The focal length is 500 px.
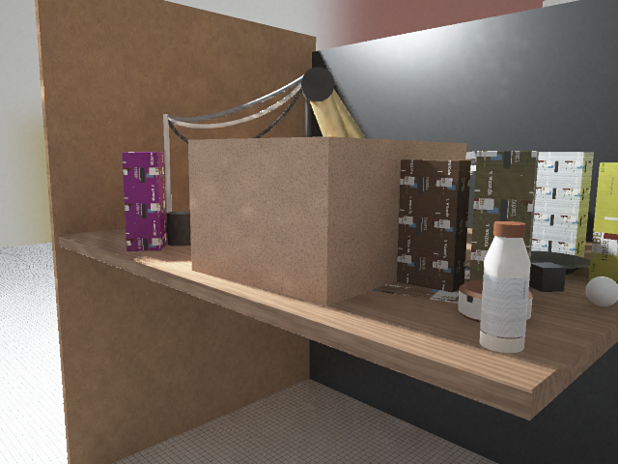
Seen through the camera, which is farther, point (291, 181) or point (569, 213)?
point (569, 213)

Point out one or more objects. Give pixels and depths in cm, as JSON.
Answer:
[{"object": "bottle", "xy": [505, 290], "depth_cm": 50.3}, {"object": "box", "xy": [433, 222], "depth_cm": 73.6}, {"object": "cylinder", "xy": [179, 228], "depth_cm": 108.0}]

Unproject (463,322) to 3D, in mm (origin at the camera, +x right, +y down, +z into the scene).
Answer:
(185, 108, 605)

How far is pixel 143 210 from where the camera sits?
1.017 m

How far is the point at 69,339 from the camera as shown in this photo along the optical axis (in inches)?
49.85

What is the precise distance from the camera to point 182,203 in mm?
1451

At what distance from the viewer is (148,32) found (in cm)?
132.1

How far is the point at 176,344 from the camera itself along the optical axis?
1.489 meters

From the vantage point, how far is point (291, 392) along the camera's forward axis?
1.806 m

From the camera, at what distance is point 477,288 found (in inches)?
24.29

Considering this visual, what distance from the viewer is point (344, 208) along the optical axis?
67.2cm

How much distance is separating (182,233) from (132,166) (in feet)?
0.571

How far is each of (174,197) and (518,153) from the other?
102.1cm

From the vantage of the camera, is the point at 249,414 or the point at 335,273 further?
the point at 249,414

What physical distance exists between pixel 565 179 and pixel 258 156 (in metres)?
0.586

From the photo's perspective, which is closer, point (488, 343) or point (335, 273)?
point (488, 343)

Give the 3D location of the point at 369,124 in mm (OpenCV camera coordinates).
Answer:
(191, -342, 1597)

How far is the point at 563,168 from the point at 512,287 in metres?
0.536
